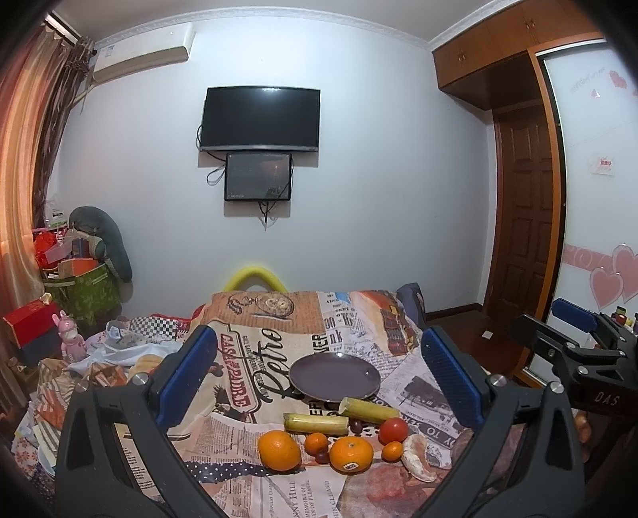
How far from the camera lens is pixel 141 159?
118.9 centimetres

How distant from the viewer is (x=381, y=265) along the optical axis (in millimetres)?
1739

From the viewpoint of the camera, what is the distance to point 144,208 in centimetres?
126.2

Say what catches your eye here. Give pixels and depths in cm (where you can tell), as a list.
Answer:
- dark purple plate (334,375): 49.9 cm
- red tomato (393,430): 30.1 cm
- newspaper-print cloth (255,359): 54.6 cm
- green bag (80,287)
- TV (259,120): 128.3 cm
- wooden door (522,223): 154.5 cm

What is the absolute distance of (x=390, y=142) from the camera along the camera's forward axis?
1.569 m

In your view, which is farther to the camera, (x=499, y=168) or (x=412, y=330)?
(x=499, y=168)

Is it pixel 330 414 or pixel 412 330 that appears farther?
pixel 412 330

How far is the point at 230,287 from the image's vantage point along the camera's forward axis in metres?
1.473

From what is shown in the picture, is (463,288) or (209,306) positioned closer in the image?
(209,306)

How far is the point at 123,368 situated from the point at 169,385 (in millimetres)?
706

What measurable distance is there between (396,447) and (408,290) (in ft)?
4.817

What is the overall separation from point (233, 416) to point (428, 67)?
2506mm

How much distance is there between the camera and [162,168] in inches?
49.16

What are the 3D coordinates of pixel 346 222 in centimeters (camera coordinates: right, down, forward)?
(18.0, -22.8, 161.3)

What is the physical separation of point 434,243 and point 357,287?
0.741 metres

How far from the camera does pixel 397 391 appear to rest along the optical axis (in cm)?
44.1

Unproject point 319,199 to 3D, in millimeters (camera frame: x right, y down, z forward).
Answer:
(-3, -369, 1538)

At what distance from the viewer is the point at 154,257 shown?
1.340 metres
